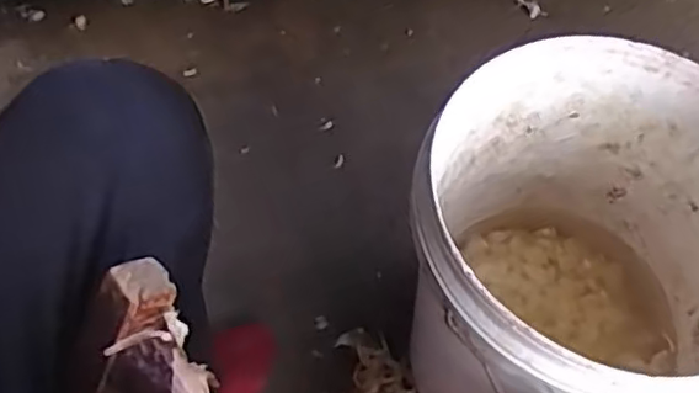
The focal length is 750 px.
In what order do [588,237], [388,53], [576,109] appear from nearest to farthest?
[576,109]
[588,237]
[388,53]

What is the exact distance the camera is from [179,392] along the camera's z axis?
14.46 inches

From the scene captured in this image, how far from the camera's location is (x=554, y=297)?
0.826m

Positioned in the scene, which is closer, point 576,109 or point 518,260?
point 576,109

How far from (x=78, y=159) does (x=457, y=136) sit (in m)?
0.347

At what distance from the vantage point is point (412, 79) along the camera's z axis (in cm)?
102.9

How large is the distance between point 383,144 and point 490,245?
8.94 inches

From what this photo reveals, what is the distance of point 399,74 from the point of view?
103.9cm

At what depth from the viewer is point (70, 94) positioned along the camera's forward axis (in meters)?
0.406

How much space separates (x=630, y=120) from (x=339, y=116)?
43.5cm

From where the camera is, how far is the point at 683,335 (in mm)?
735

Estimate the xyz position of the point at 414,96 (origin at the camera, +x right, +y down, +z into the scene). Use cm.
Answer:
(9.0, -13.8, 101.7)

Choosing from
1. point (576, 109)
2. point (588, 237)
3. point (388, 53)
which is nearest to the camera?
point (576, 109)

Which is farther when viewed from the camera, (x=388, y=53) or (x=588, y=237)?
(x=388, y=53)

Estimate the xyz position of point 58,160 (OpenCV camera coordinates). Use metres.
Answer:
(-0.153, -0.020, 0.407)

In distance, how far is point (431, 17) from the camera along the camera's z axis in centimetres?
113.9

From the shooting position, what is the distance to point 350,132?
1.012 m

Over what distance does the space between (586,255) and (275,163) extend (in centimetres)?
41.0

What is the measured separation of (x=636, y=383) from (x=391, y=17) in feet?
2.488

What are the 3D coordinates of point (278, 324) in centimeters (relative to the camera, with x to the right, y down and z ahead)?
(-7.7, 14.2, 86.9)

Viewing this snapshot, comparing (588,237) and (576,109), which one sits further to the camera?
(588,237)

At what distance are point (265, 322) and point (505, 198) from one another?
303 millimetres

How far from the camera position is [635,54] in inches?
25.29
